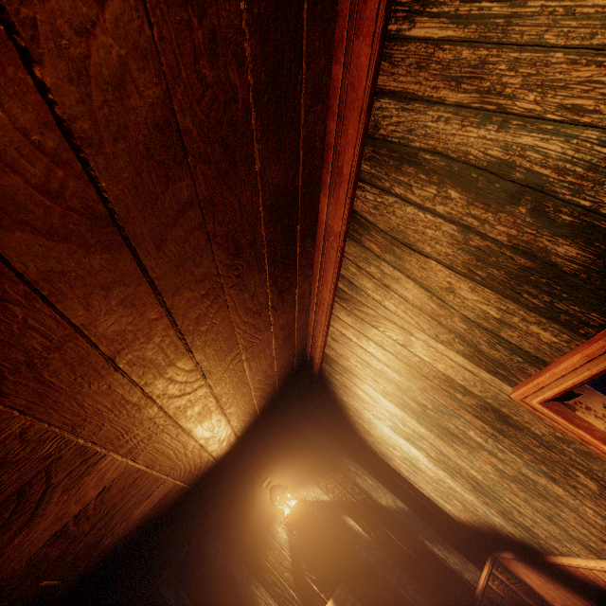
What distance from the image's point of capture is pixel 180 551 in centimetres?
370

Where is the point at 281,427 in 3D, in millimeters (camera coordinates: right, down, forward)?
(-324, 1894, 4609)

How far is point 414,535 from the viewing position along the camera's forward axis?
3924 millimetres

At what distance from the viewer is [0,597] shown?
1.64 meters

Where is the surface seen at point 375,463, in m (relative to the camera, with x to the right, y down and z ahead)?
(1.05, 2.34, 4.41)

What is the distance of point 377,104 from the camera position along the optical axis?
1.47m

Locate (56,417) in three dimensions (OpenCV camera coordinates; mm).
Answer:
(-1035, 479, 1271)

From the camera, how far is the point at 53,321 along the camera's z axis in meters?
1.04

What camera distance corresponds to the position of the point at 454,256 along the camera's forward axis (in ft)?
5.54

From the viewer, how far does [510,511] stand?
2.97m

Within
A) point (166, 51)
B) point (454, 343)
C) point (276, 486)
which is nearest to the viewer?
point (166, 51)

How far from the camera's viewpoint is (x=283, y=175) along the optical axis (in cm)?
156

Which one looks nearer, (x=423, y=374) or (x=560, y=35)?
(x=560, y=35)

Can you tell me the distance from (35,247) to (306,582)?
4.52 meters

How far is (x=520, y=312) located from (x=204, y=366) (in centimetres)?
189

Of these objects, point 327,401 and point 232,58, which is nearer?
point 232,58

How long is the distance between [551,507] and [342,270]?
2.62 m

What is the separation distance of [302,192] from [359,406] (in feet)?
9.63

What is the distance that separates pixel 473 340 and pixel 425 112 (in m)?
1.37

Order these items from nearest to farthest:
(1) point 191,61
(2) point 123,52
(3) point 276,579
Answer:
(2) point 123,52, (1) point 191,61, (3) point 276,579

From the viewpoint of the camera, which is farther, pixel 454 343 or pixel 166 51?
pixel 454 343

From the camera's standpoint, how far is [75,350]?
1.17 metres

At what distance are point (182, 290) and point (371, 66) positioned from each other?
1.31 m
